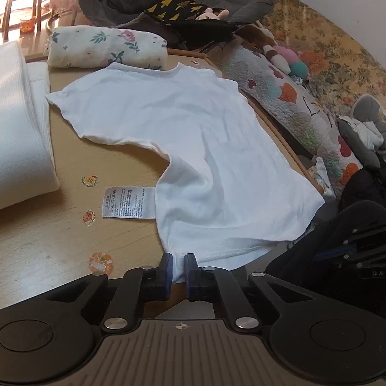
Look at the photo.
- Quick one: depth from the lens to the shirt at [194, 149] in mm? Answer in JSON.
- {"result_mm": 243}
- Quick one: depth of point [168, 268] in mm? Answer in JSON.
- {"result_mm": 115}
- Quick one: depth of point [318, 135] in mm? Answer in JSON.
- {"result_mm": 826}
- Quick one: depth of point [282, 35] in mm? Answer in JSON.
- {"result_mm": 1140}
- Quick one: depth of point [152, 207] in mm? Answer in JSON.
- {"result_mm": 188}
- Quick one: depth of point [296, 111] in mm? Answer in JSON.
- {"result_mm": 856}
